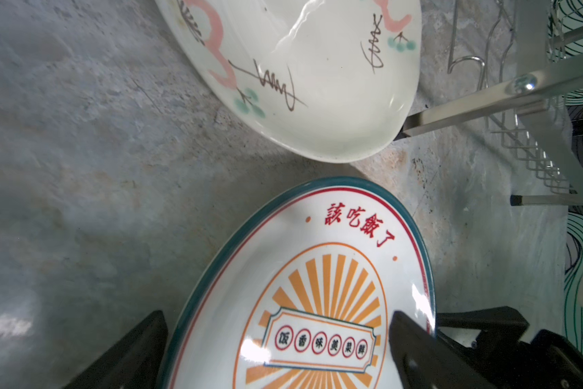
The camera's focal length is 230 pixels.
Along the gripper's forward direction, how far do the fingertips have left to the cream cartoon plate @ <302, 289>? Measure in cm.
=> 3.4 cm
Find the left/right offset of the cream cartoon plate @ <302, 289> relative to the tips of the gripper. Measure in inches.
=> Right 0.6 in
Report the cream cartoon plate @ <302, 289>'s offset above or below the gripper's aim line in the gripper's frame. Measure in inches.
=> Down 0.8 in
